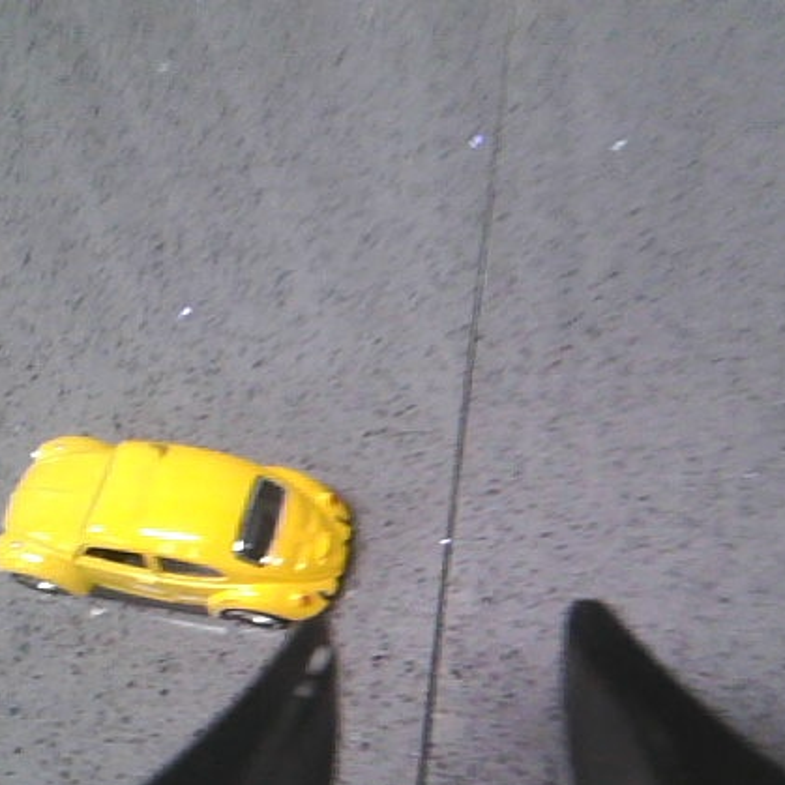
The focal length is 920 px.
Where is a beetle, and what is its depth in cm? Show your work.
Location: (177, 531)
Edges: (7, 501), (352, 556)
Apparent size = sqrt((352 - 7)^2 + (556 - 501)^2) = 349 px
Actual size: about 10.6 cm
Depth = focal length * actual size / apparent size = 920 * 10.6 / 349 = 27.9 cm
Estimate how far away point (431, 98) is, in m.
0.406
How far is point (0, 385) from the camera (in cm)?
33.4
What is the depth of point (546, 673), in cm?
27.2
